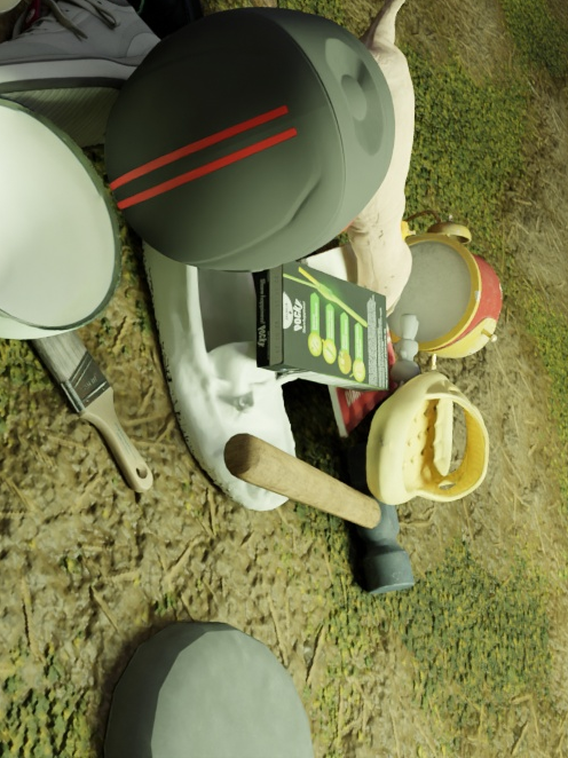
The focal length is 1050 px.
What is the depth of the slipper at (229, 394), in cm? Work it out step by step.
Opposite edges: (196, 267), (252, 510)
Physical size parallel to the image plane ≈ 19.2 cm
Size in the image = √((252 - 196)² + (510 - 267)²) = 249 px
Depth = focal length × physical size / size in the image = 1050 × 19.2 / 249 = 81.0 cm
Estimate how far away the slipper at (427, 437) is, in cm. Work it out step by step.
Opposite edges: (430, 370), (430, 500)
Physical size parallel to the image plane ≈ 11.3 cm
Size in the image = 500 - 370 = 130 px
Depth = focal length × physical size / size in the image = 1050 × 11.3 / 130 = 91.3 cm
